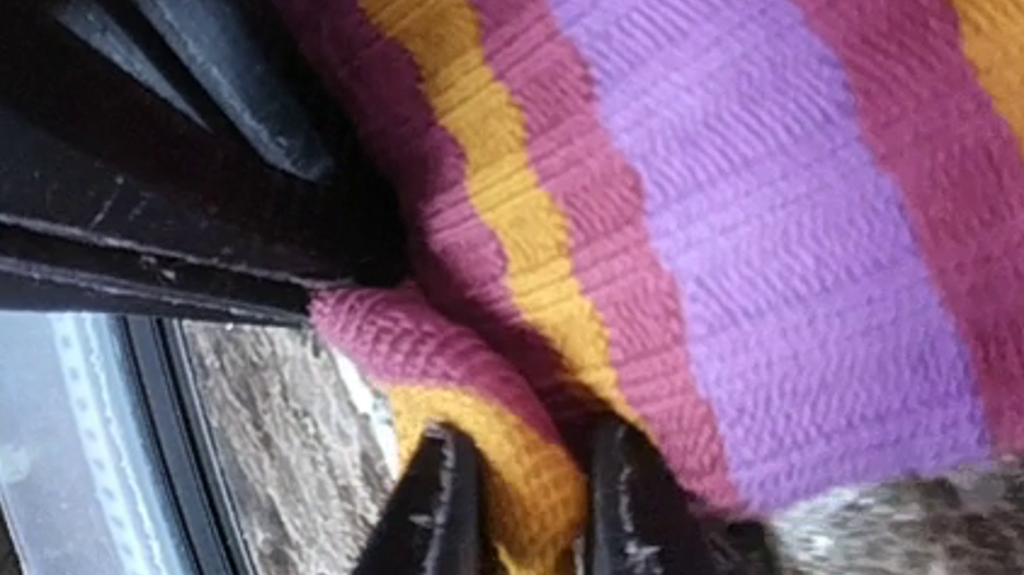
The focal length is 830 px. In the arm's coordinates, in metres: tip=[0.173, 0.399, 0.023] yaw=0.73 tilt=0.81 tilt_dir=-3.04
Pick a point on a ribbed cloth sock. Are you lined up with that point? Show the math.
Ribbed cloth sock: pixel (806, 3)
Where the gripper would land if lowered straight down: (537, 470)
Gap right in the picture: about 0.024 m
Gap up in the picture: about 0.046 m
Picture right, in the arm's axes = (cos(yaw), sin(yaw)) = (cos(0.73), sin(0.73)) = (0.745, 0.667)
Picture up, in the arm's axes = (-sin(yaw), cos(yaw)) = (-0.667, 0.745)
Move = gap right * picture right + gap up * picture up = 0.024 * (0.745, 0.667) + 0.046 * (-0.667, 0.745) = (-0.013, 0.050) m
Goal = tip + move = (0.173, 0.399) + (-0.013, 0.050) = (0.160, 0.449) m
Distance to move = sqrt((-0.013)^2 + 0.050^2) = 0.052 m
Lined up (within 0.02 m)? 0.052 >= 0.02, so no
